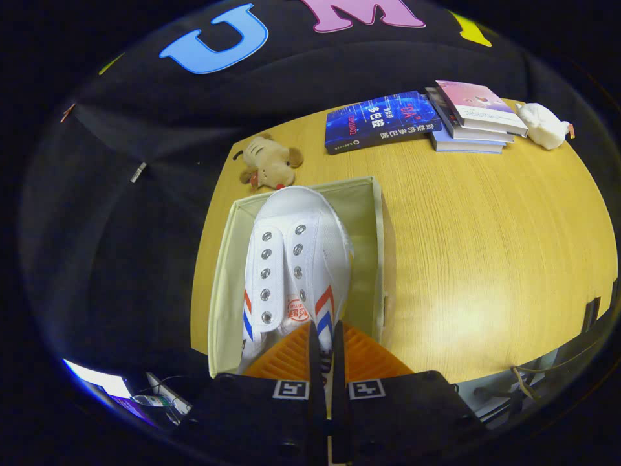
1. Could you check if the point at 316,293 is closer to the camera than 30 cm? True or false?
true
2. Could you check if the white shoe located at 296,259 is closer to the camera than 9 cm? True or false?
false
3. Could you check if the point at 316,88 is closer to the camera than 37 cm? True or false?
false
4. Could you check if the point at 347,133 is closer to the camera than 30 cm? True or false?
false
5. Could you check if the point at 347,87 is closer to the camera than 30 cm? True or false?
false
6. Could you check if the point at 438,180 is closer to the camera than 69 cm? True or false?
true
